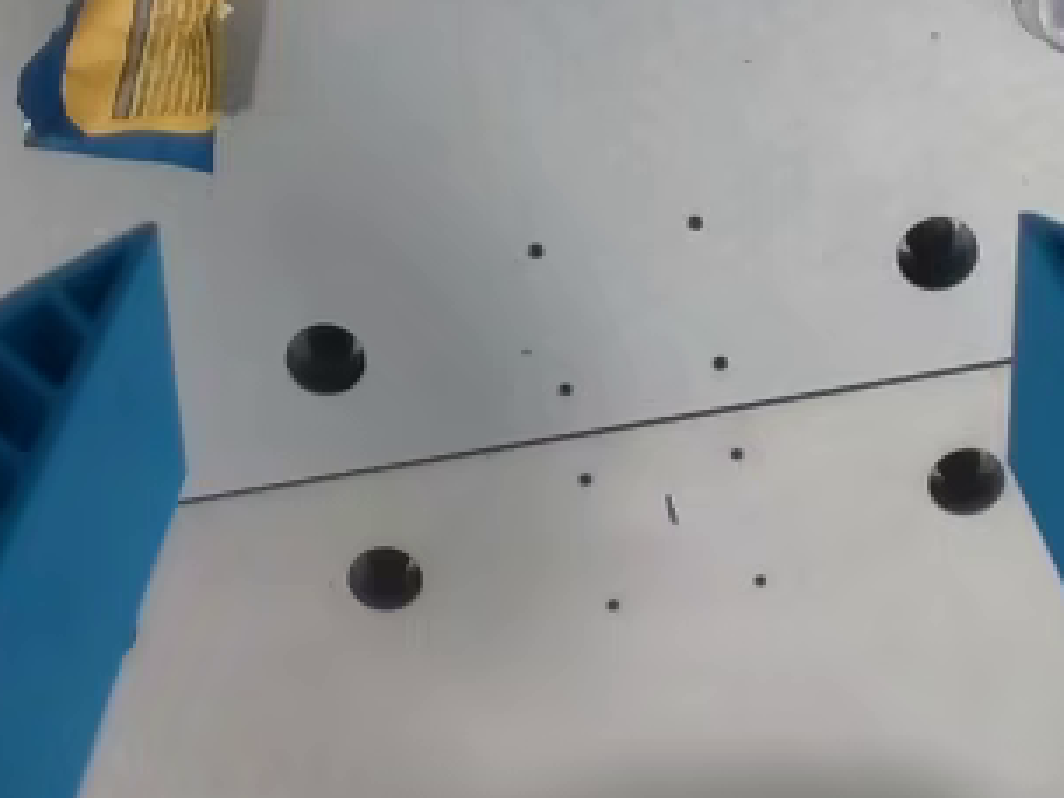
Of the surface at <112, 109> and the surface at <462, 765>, the surface at <112, 109> is higher.
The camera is 42.8 centimeters above the table.
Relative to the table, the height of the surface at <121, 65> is 3.2 centimeters.
